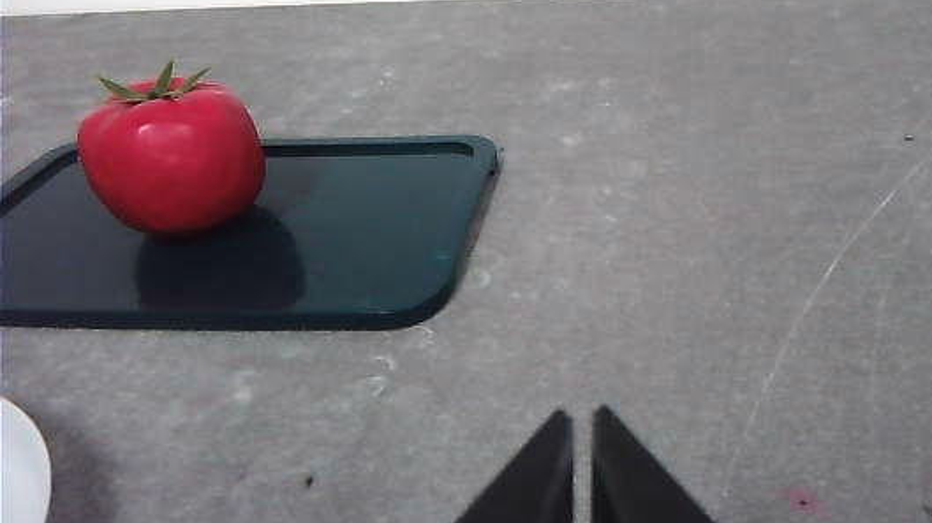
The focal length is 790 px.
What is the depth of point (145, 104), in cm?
35.8
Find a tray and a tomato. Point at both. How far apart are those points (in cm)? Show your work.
Tray: pixel (358, 233), depth ≈ 38.3 cm
Tomato: pixel (170, 150), depth ≈ 35.0 cm
Gap in the image plane ≈ 8.1 cm
Depth gap = 38.3 − 35.0 = 3.3 cm
Distance = √(gap in the image plane² + depth gap²) = √(8.1² + 3.3²) = 8.7 cm
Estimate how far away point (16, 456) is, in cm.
26.7
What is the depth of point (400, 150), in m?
0.453
